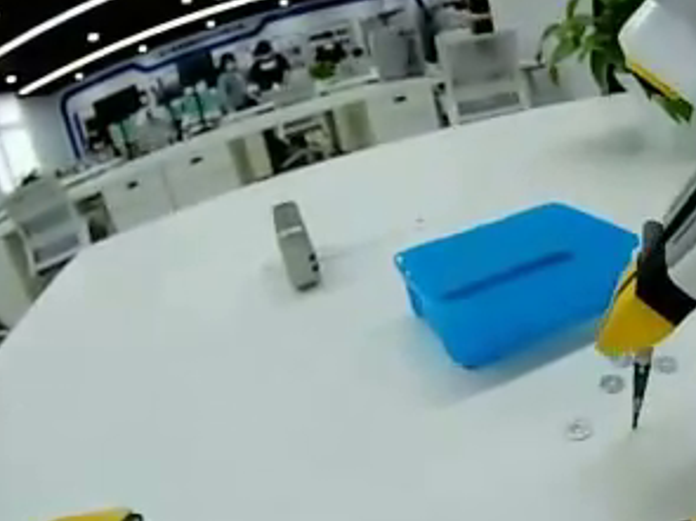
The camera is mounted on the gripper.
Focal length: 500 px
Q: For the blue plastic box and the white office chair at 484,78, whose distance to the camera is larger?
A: The white office chair
